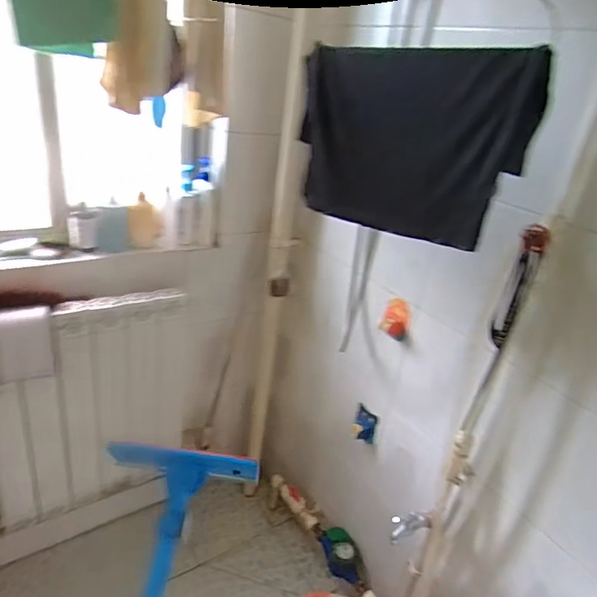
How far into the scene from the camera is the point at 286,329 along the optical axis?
5.054ft

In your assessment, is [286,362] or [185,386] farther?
[286,362]

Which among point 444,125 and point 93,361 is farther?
point 93,361

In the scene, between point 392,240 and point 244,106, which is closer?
point 392,240

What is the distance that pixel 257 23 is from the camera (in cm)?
113.7

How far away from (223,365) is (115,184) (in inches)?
26.63

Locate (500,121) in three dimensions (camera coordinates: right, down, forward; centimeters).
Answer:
(31.5, -27.6, 71.1)

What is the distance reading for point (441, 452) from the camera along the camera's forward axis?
106.8cm

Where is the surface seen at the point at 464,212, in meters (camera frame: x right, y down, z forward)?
(0.281, -0.145, 0.771)

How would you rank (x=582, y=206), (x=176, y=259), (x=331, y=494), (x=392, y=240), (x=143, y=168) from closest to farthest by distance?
(x=582, y=206), (x=392, y=240), (x=143, y=168), (x=176, y=259), (x=331, y=494)

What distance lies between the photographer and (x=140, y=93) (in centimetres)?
98.6

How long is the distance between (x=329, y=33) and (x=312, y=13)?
2.48 inches

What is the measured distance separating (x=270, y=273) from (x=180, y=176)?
390 mm

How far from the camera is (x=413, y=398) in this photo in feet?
3.790

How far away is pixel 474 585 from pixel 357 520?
1.363 ft

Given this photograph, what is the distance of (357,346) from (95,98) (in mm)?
961

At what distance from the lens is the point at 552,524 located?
3.088ft

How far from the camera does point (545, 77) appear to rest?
0.662 m

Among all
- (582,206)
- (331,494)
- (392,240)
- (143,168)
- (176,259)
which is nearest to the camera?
(582,206)

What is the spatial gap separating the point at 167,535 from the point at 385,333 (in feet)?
2.533

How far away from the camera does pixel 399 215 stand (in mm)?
850

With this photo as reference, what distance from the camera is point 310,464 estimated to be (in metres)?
1.611

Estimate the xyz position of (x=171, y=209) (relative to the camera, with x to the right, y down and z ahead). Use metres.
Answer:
(-0.361, -0.253, 1.293)
